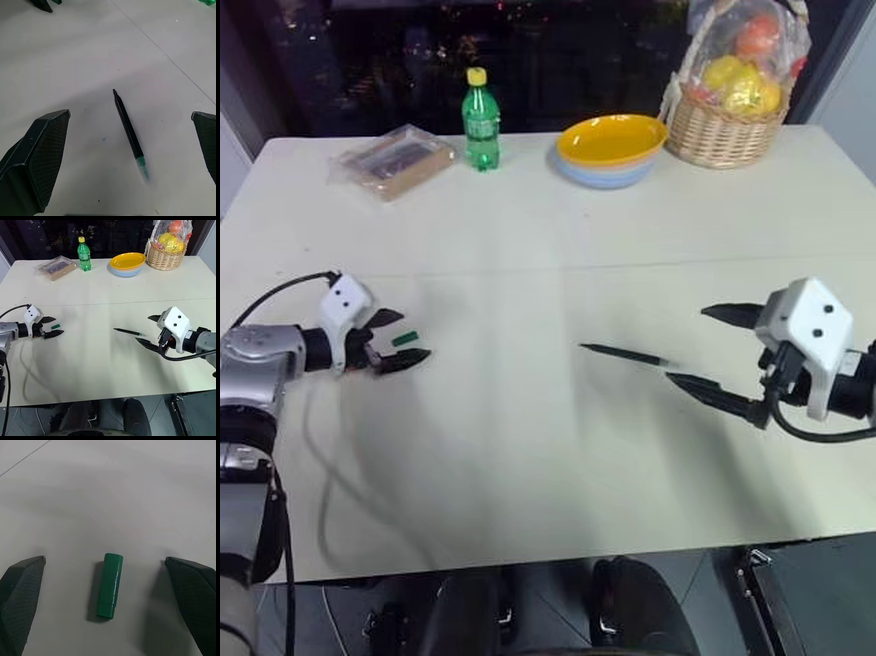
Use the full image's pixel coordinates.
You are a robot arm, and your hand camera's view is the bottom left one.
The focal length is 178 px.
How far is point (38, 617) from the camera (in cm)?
8.7
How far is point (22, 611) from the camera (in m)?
0.068
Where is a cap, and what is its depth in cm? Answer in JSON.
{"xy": [110, 584], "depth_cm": 8.7}
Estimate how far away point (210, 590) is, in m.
0.063
